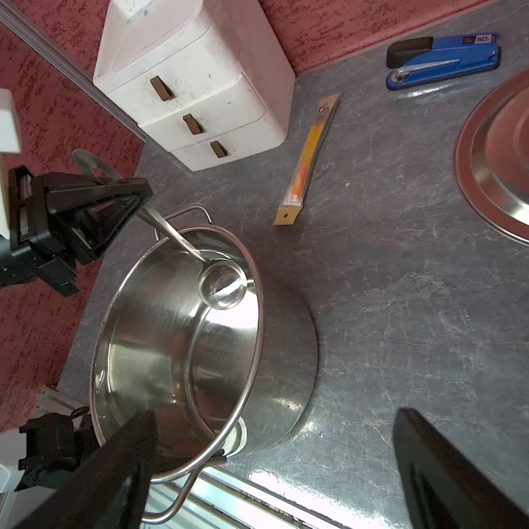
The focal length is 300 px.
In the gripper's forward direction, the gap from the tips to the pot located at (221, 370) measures 0.288 m.
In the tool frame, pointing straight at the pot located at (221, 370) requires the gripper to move down.
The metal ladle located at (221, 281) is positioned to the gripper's left.
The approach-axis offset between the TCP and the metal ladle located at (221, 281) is 0.362 m.
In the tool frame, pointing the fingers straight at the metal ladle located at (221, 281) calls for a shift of 0.085 m left and 0.161 m down.
